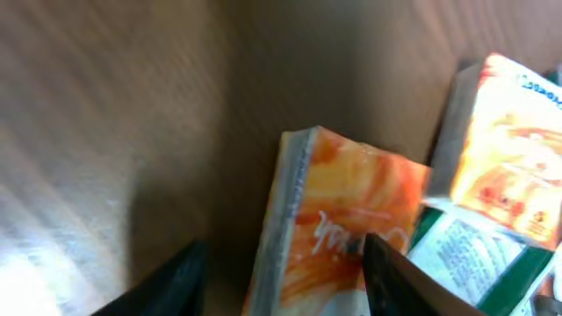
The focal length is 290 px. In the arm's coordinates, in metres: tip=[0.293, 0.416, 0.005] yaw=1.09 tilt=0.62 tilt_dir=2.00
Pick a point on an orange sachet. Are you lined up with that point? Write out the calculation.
Orange sachet: pixel (338, 219)
Spot straight below the gripper: (277, 261)
Gap right in the picture ≈ 0.013 m
Gap up in the picture ≈ 0.016 m
Picture right, in the arm's axes = (cos(yaw), sin(yaw)) = (cos(1.09), sin(1.09)) = (0.462, 0.887)
Picture up, in the arm's axes = (-sin(yaw), cos(yaw)) = (-0.887, 0.462)
Move = gap right × picture right + gap up × picture up = 0.013 × (0.462, 0.887) + 0.016 × (-0.887, 0.462) = (-0.008, 0.019) m
New position = tip + move = (0.293, 0.416) + (-0.008, 0.019) = (0.285, 0.435) m
Distance to move = √((-0.008)² + 0.019²) = 0.021 m
Lined up (within 0.02 m)? 0.021 ≥ 0.02, so no
